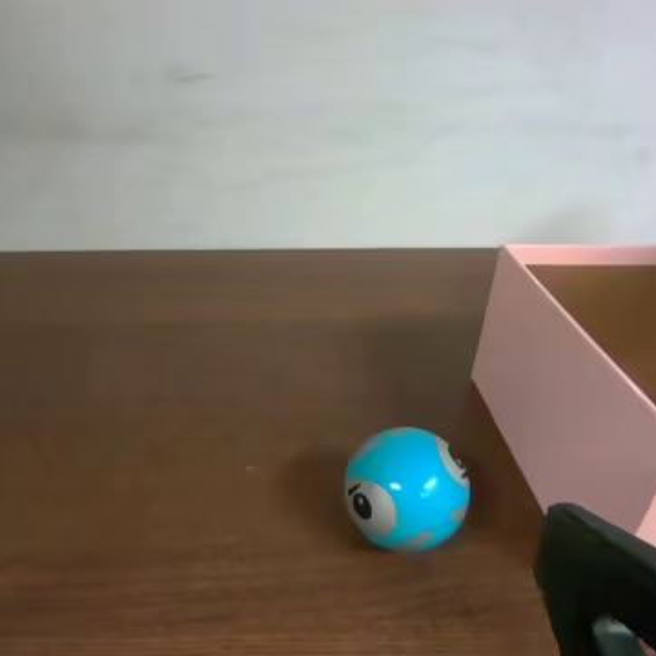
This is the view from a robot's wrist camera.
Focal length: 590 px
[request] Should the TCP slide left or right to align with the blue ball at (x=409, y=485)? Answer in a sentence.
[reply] Relative to the end effector, the blue ball at (x=409, y=485) falls on the right.
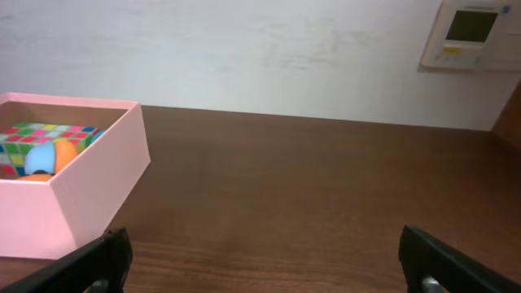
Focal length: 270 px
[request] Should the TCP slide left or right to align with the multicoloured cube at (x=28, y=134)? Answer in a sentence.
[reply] Relative to the end effector, the multicoloured cube at (x=28, y=134) falls on the left.
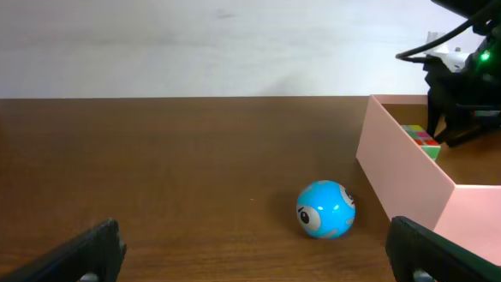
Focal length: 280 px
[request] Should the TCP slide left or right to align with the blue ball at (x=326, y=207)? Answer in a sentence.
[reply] Relative to the end effector, the blue ball at (x=326, y=207) falls on the right.
